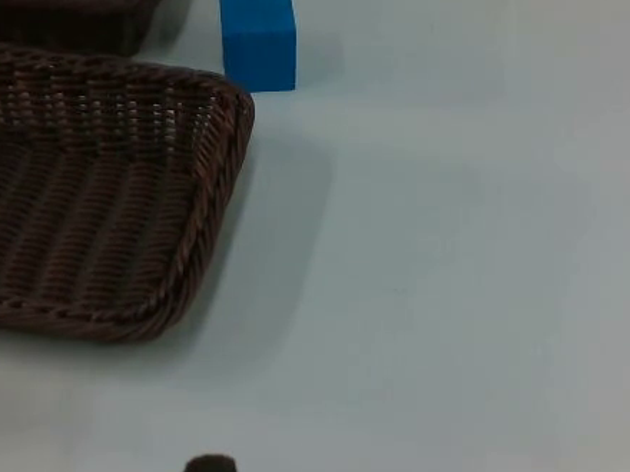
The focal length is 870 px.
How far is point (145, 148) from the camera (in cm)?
53.6
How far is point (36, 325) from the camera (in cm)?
41.8
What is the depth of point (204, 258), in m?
0.44
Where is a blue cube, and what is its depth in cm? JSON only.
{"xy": [258, 16], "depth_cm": 57.7}
